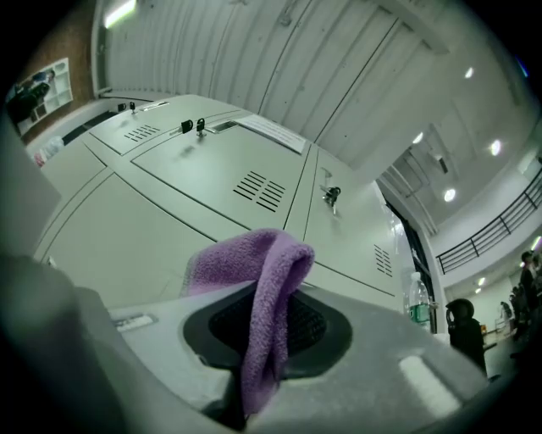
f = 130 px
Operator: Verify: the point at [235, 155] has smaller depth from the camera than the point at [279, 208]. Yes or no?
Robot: no
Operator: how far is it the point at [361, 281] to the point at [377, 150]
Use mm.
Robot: 1375 mm
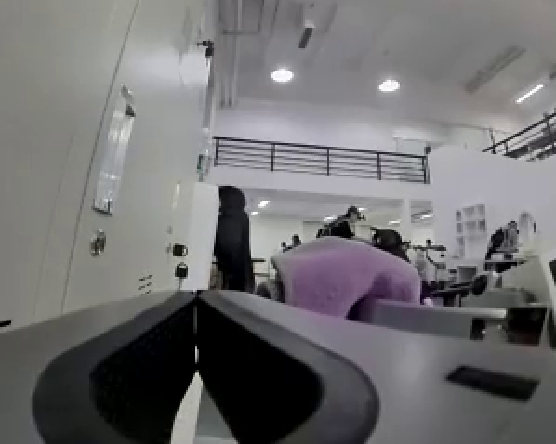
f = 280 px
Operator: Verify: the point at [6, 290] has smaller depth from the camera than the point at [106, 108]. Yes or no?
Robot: yes
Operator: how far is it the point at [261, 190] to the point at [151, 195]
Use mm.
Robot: 5741 mm
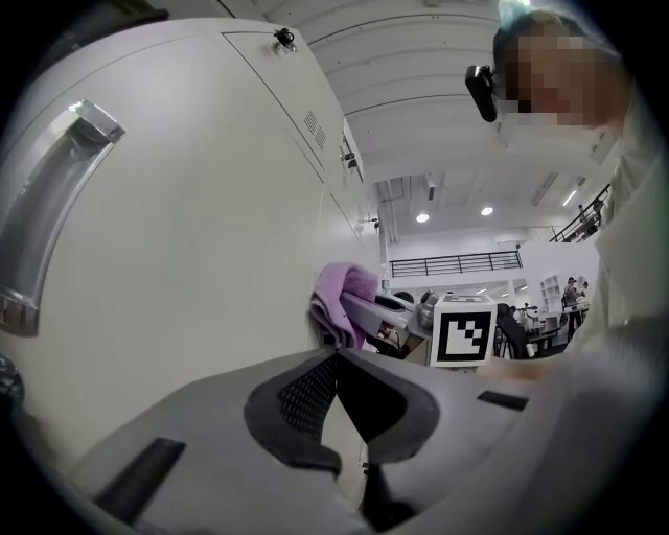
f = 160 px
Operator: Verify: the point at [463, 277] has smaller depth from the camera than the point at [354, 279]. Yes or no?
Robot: no
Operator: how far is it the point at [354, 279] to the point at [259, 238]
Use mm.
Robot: 136 mm
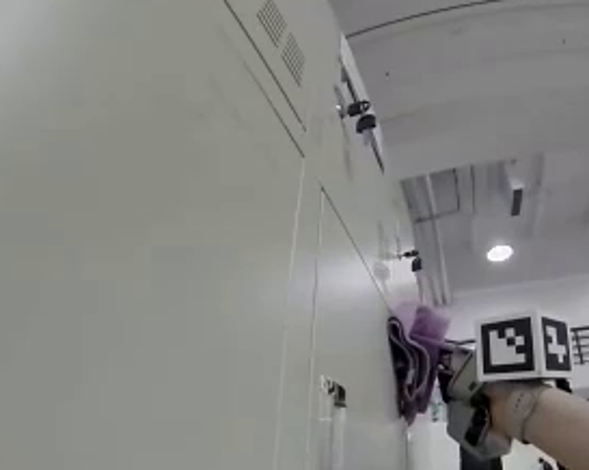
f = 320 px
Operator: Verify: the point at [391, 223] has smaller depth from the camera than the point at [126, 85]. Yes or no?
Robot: no
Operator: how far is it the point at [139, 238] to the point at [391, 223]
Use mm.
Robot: 531 mm
